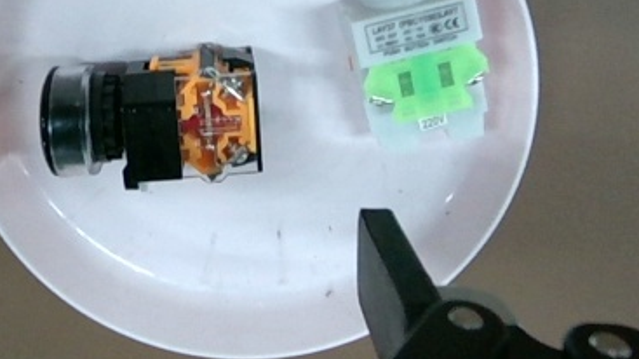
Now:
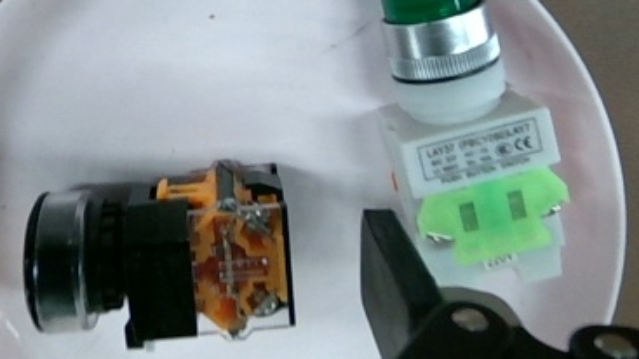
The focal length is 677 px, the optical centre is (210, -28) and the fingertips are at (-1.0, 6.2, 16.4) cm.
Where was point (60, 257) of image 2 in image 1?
[70, 115]
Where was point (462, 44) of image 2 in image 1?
out of view
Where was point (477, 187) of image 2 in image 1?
[414, 59]
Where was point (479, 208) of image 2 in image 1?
[415, 77]
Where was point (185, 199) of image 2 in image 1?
[173, 70]
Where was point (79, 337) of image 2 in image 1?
[86, 182]
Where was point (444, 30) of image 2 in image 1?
out of view
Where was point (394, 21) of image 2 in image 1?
out of view
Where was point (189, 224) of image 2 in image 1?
[176, 88]
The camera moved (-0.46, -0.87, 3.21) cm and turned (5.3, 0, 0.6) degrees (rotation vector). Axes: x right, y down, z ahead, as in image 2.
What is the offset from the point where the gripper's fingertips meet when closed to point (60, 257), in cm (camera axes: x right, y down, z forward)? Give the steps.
Match in image 1: (70, 115)
Lens distortion: small
With the camera's turn undone = (70, 115) rotated by (-5.3, 0, -0.6) degrees = (68, 183)
Shift in y = 183 - 257 = -74 px
Pixels from centre = 183 - (-28) = 211 px
Depth = (focal length * move down - pixels from centre * move ahead) / shift = (677 * (-0.87) - 211 * 3.21) / (-74) = (-588.99 - 677.31) / (-74) = -1266.3 / (-74) = 17.1 cm
Right of the camera = (x - centre x) * depth / focal length = (60 - 210) * 17.1 / 677 = -3.8 cm
Down from the camera = (y - centre y) * depth / focal length = (257 - (-28)) * 17.1 / 677 = 7.2 cm
Offset = (right, down, depth) - fingertips = (-3.8, 7.2, 17.1) - (-1.0, 6.2, 16.4) = (-2.8, 1.0, 0.7) cm
Between the fingers? maybe
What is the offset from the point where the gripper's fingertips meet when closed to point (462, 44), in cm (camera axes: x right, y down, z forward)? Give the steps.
Match in image 1: out of view, so can't triangulate
Depth: about 16.0 cm
Right of the camera = (x - centre x) * depth / focal length = (462 - 210) * 16.0 / 677 = 6.0 cm
Down from the camera = (y - centre y) * depth / focal length = (44 - (-28)) * 16.0 / 677 = 1.7 cm
Offset = (right, down, depth) - fingertips = (6.0, 1.7, 16.0) - (-1.0, 6.2, 16.4) = (7.0, -4.5, -0.4) cm
Between the fingers? no
